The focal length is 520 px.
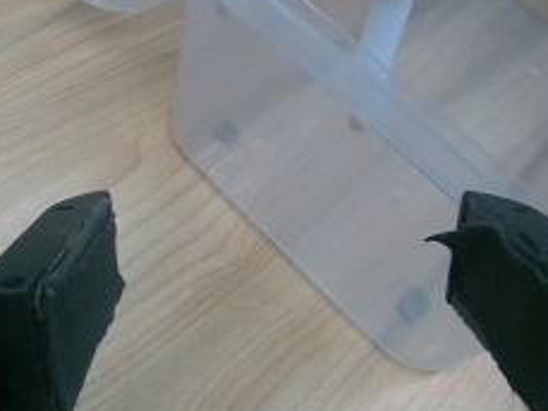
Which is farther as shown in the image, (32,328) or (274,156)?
(274,156)

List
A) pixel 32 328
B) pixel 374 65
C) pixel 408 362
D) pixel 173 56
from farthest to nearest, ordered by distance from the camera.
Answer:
pixel 173 56, pixel 408 362, pixel 374 65, pixel 32 328

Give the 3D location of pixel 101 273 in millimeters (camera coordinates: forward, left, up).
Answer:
(92, 31, -12)

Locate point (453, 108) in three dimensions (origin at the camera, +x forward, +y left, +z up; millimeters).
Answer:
(314, -105, 56)

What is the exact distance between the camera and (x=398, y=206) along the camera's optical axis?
169mm

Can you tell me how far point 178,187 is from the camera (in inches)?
9.11

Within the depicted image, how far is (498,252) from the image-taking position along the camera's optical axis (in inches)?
3.46

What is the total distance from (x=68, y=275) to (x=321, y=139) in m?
0.116

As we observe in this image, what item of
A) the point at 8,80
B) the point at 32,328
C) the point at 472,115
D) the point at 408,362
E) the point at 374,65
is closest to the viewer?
the point at 32,328

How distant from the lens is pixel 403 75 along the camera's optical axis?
1.042 feet

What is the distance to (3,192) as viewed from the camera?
0.207 meters

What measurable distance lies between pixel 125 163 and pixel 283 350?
107 millimetres

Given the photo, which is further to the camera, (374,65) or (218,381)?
(218,381)

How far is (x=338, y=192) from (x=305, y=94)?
36 mm

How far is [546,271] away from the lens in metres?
0.078

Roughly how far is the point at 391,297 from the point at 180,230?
9.0cm

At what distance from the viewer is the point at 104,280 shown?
9.3 cm

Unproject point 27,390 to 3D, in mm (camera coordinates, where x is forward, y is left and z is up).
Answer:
(70, 35, -26)

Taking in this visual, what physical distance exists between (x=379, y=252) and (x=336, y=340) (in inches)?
1.91

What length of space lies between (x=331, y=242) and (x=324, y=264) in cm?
1.4

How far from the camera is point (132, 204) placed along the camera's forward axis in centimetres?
22.1

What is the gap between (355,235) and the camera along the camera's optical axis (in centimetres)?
19.0

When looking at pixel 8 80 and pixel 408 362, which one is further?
pixel 8 80
